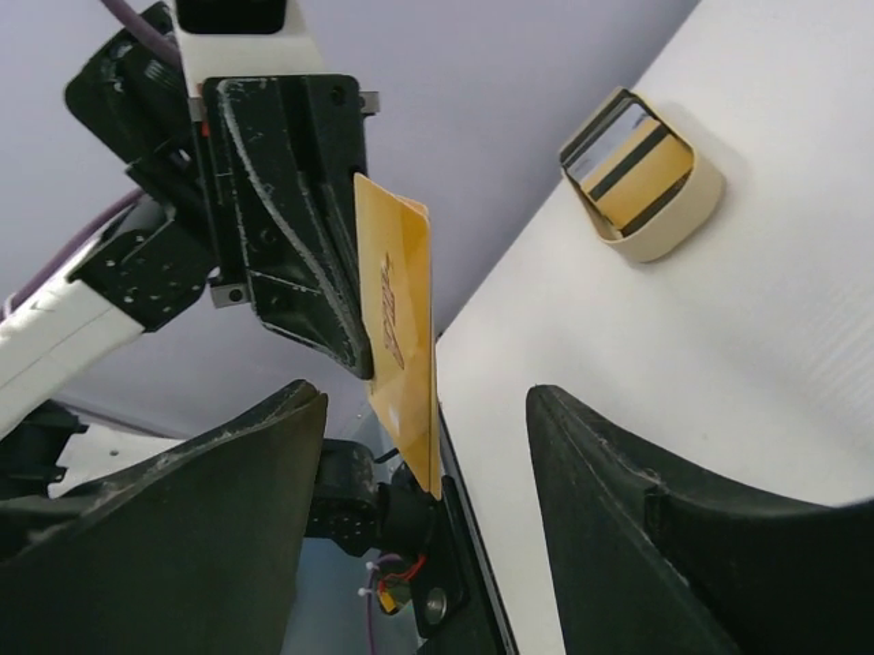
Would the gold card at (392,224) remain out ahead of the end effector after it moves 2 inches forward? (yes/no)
No.
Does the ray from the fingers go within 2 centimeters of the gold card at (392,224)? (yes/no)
No.
